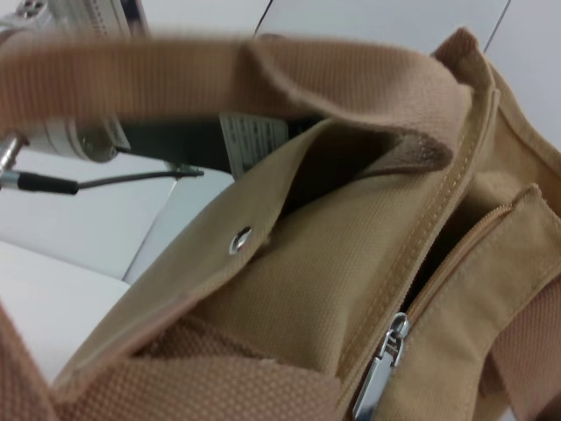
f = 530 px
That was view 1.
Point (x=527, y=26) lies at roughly 61 centimeters from the camera.
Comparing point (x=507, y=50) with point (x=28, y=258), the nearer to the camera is point (x=507, y=50).
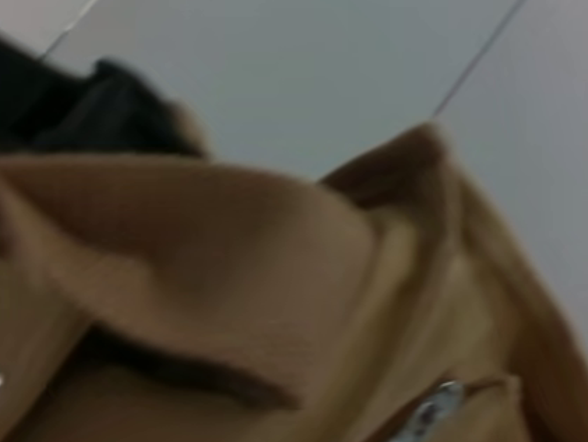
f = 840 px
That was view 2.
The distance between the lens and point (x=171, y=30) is 78 centimeters.
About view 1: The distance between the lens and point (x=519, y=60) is 60 centimeters.
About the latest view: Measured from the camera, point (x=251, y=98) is 72 centimeters away.
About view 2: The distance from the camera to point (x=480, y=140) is 63 centimeters.
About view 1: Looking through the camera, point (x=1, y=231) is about 70 centimeters away.
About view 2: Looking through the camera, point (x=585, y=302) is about 55 centimeters away.
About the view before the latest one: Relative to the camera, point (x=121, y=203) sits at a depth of 78 centimeters.
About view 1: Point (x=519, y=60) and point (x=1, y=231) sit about 67 centimeters from each other.
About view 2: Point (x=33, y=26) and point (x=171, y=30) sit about 13 centimeters from each other.
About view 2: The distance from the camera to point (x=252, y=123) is 71 centimeters.
